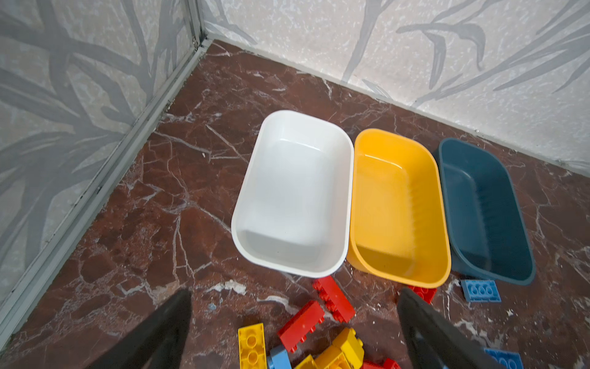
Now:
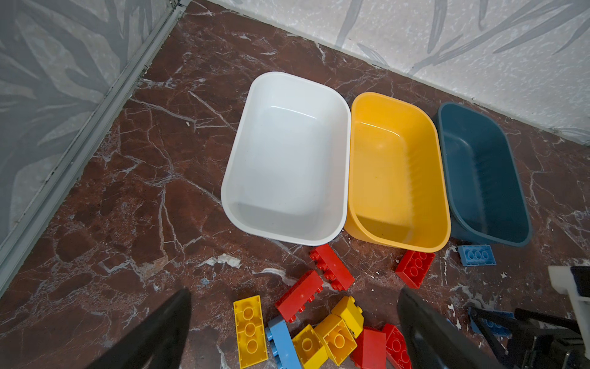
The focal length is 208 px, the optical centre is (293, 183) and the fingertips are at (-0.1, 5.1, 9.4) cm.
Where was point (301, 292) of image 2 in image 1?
[303, 322]
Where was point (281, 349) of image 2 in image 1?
out of view
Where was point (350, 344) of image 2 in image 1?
out of view
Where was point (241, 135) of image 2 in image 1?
[252, 166]
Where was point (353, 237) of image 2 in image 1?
[355, 268]
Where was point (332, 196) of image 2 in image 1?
[334, 228]
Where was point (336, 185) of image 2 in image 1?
[338, 217]
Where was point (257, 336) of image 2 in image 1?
[259, 364]
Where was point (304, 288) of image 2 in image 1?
[306, 318]
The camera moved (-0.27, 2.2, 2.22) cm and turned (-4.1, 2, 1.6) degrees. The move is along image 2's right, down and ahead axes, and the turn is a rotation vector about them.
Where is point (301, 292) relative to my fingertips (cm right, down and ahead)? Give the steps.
Match in image 1: (303, 322)
Lens distortion: small
Corrected for the turn = (303, 322) rotated by (4.1, -2, -1.6) degrees = (299, 301)
Shift in y = 301 - 292 = 9 px, too small to triangulate
Estimated depth ≈ 26.4 cm
Right of the camera ≈ 1.0 cm
Down from the camera ≈ 13.0 cm
From the fingertips = (right, down, depth) - fingertips = (1.0, 13.0, 26.4) - (-0.1, 5.1, 9.4) = (1.1, 7.9, 17.0) cm
Between the fingers? no
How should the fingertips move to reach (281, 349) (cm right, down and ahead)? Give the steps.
Match in image 1: out of view, so can't triangulate
Estimated depth ≈ 23.9 cm
Right of the camera ≈ -1.5 cm
Down from the camera ≈ 17.9 cm
From the fingertips = (right, down, depth) - fingertips = (-1.5, 17.9, 23.9) - (-0.1, 5.1, 9.4) = (-1.4, 12.8, 14.5) cm
Between the fingers? no
